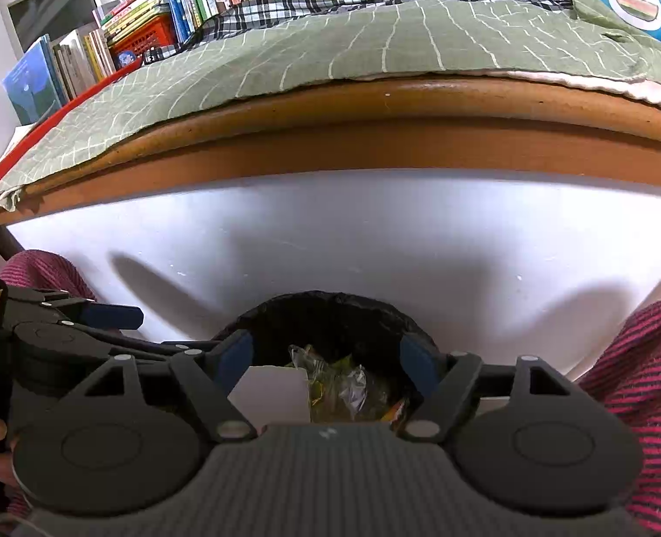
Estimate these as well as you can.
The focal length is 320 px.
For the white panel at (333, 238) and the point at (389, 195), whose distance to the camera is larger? the white panel at (333, 238)
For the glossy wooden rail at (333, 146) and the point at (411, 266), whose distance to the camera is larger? the point at (411, 266)
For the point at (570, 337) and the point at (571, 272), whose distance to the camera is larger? the point at (570, 337)
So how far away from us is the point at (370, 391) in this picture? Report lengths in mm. approx. 375 millimeters
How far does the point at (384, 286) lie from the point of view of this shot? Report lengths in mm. approx. 351 millimeters
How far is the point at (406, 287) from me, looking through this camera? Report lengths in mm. approx. 344 millimeters
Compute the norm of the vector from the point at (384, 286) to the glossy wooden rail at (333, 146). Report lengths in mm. approx. 190 millimeters
